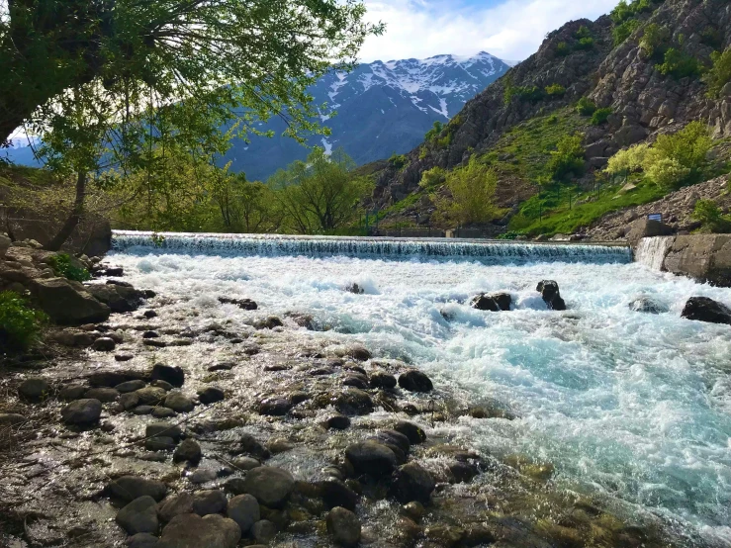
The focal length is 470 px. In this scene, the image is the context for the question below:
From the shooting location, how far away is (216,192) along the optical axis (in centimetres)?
887

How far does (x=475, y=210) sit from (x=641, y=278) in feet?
129

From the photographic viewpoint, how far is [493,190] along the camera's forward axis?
6203 centimetres

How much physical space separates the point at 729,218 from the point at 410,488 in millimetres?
31489

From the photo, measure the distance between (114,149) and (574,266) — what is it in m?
25.2

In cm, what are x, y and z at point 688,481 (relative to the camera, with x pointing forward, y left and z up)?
(595, -409, -262)

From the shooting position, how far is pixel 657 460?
21.0 ft

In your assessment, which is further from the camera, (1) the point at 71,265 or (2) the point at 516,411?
(1) the point at 71,265

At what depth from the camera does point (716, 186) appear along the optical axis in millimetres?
36031

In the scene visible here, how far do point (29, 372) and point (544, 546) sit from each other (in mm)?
8197

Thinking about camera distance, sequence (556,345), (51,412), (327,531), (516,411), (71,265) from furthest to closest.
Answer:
(71,265), (556,345), (516,411), (51,412), (327,531)

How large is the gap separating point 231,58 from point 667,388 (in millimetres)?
9834

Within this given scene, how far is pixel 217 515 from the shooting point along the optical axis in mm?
4293

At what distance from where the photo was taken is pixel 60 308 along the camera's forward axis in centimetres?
1140

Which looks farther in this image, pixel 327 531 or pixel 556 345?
pixel 556 345

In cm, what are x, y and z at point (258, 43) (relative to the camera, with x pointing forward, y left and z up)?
(666, 151, 328)

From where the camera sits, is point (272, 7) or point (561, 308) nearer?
point (272, 7)

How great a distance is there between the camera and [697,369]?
10586 mm

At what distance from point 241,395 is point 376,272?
52.3 ft

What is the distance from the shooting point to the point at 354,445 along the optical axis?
580 centimetres

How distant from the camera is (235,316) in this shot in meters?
13.6

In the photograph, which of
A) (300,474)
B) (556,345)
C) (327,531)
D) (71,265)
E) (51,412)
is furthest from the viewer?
(71,265)

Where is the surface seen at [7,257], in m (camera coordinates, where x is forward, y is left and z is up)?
(13.02, 9.93, 0.45)
